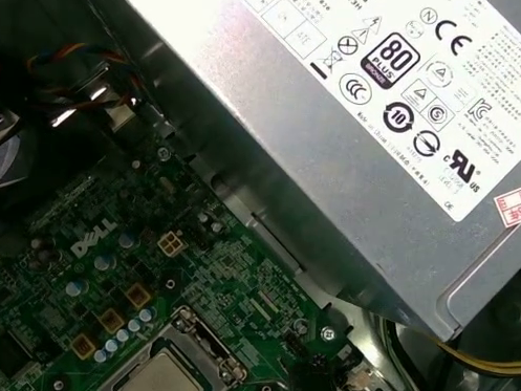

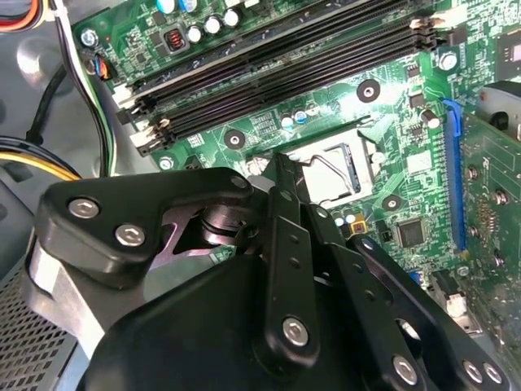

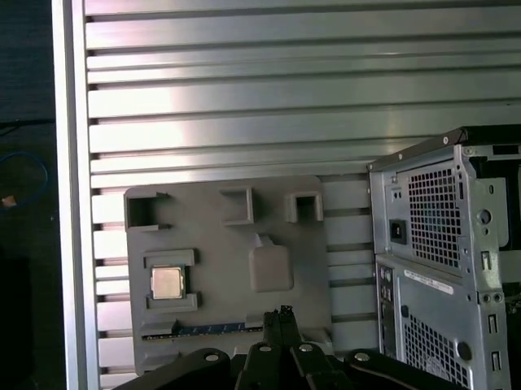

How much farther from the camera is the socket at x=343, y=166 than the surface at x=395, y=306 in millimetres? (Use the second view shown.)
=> Approximately 83 mm.
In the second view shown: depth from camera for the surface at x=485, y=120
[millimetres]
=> 144 mm.
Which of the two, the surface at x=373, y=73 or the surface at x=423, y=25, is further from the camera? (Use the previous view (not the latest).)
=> The surface at x=373, y=73 is further away.
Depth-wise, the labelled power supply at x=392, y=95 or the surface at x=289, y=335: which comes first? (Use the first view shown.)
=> The labelled power supply at x=392, y=95 is closer to the camera.
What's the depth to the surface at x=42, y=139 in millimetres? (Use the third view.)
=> Approximately 1221 mm.
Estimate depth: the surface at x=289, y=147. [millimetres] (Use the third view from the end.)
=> Depth: 88 mm.
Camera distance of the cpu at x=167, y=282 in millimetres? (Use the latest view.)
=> Somewhere near 338 mm.
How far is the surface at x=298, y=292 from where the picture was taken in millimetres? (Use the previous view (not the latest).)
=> Close to 74 mm.
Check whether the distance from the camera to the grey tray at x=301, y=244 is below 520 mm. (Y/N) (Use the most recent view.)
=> Y
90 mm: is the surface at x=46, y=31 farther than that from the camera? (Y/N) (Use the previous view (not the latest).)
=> Y
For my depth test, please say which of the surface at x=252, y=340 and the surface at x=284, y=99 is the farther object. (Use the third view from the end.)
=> The surface at x=252, y=340 sits farther back.
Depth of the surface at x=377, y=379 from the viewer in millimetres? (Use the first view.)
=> The depth is 204 mm.
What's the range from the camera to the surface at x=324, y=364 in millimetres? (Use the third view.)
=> Close to 99 mm.
